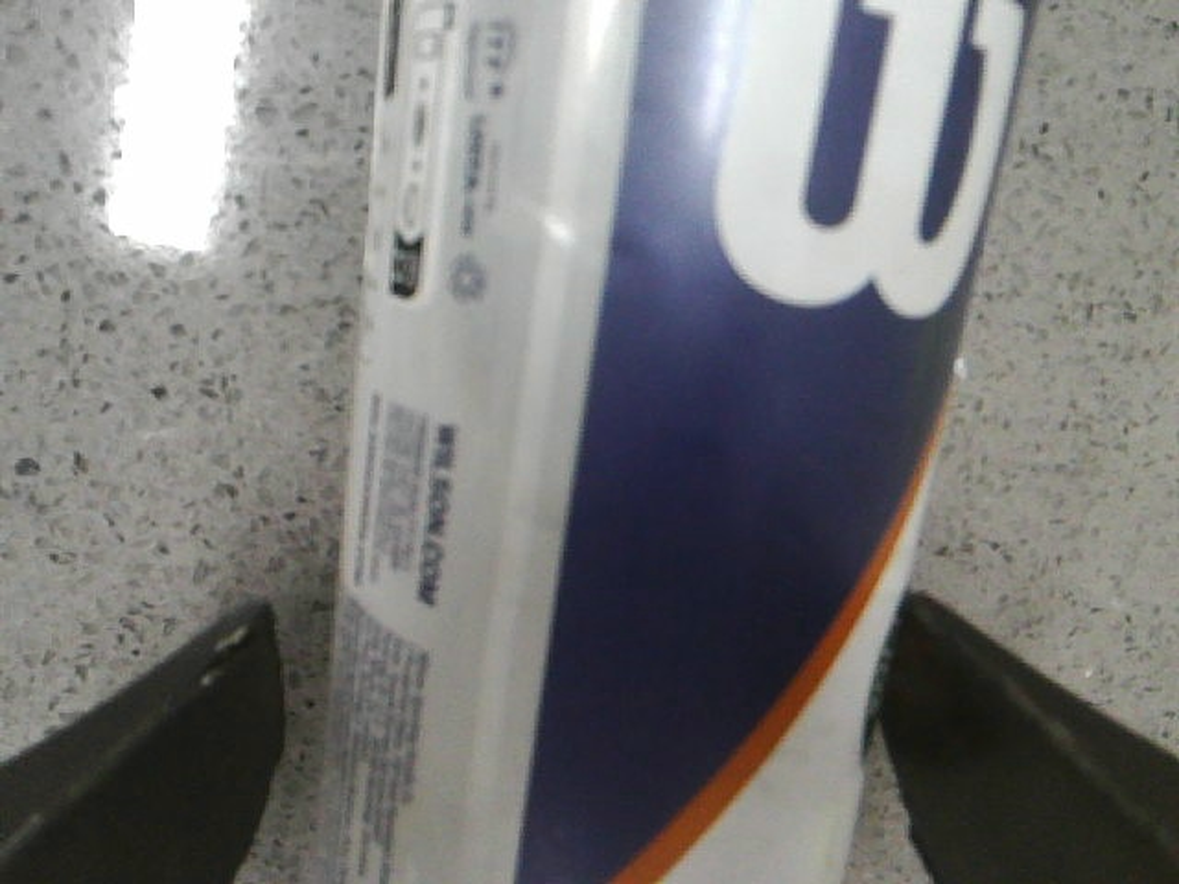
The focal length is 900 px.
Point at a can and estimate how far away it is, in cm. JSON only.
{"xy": [673, 229], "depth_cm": 7.4}
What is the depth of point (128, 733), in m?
0.082
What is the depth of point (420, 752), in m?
0.090
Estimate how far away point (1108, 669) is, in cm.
19.8
